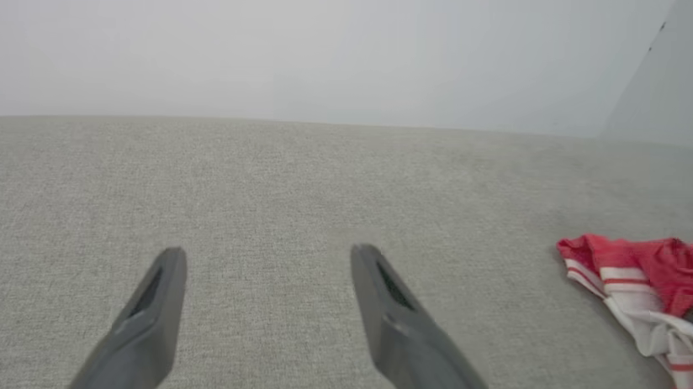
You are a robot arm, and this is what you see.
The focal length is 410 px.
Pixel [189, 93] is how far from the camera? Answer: 22.7 inches
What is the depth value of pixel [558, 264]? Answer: 12.2 inches
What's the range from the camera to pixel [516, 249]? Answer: 12.4 inches
